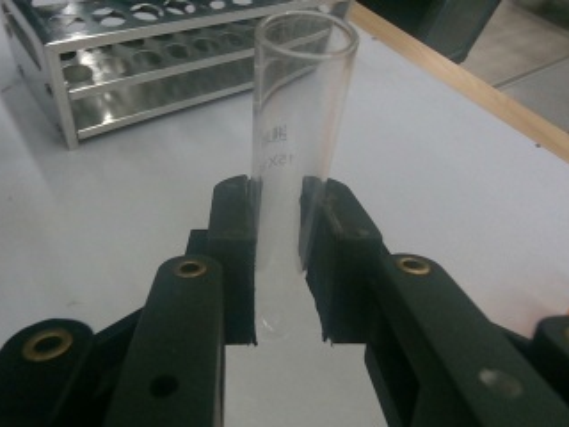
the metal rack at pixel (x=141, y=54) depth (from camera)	24.0 cm
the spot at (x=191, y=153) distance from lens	26.0 cm
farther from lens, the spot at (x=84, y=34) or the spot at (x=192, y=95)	The spot at (x=192, y=95)
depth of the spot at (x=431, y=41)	156.2 cm
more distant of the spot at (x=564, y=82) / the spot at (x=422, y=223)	The spot at (x=564, y=82)
